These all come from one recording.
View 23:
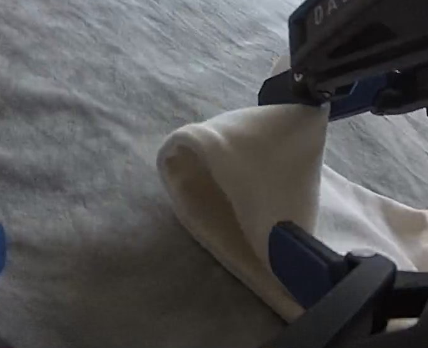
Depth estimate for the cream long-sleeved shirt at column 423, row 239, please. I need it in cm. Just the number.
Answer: 29.0
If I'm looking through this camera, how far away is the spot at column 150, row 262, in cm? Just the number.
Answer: 17.6
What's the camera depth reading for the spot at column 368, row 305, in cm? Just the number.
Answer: 8.5
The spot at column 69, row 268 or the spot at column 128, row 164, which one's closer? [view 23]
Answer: spot at column 69, row 268
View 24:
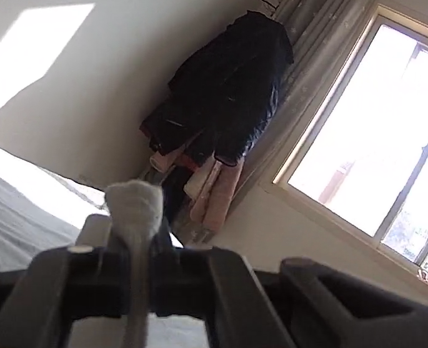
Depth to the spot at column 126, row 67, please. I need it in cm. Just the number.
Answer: 220.1
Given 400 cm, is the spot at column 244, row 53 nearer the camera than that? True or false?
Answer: true
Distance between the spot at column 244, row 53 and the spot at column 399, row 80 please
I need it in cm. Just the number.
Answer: 103.0
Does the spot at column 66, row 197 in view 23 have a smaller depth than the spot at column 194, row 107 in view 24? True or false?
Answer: true
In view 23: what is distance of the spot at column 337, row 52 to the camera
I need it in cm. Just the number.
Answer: 14.1
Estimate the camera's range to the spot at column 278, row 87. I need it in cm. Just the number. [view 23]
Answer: 18.4
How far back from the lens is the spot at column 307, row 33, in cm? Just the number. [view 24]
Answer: 271.3
